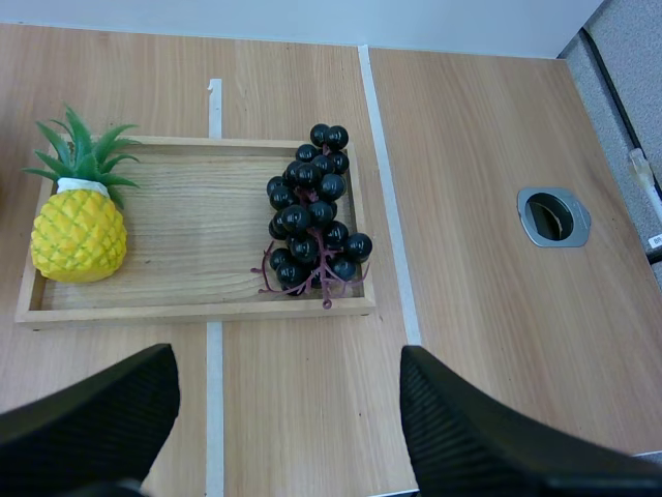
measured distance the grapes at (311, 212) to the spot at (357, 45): 26.7 centimeters
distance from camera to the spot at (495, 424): 7.0 centimeters
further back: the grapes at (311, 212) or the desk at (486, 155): The desk
